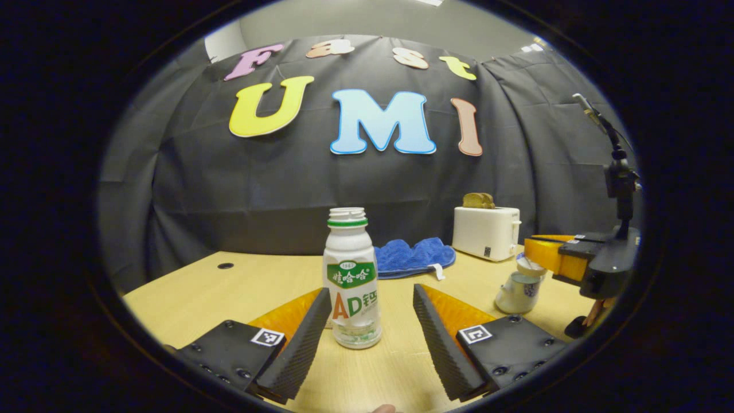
Input: In this image, which is closer: the spot at pixel <393, 247> or the spot at pixel <507, 197>?
Output: spot at pixel <393, 247>
Input: In this image, which is closer: the spot at pixel <358, 176> or the spot at pixel <499, 308>?
Output: spot at pixel <499, 308>
Input: i need the depth for the spot at pixel <477, 268>
Give it in centimetres. Digits only.
Output: 41.5
Input: please estimate depth for the spot at pixel <516, 215>
Give it in centimetres. Digits only.
Output: 42.3
Input: Give me the depth of the spot at pixel <490, 238>. Give it in centimetres. Digits only.
Output: 44.7
Input: how far is it the spot at pixel <507, 197> to the spot at pixel <516, 215>
Give it in centimetres. Digits only.
Output: 37.4
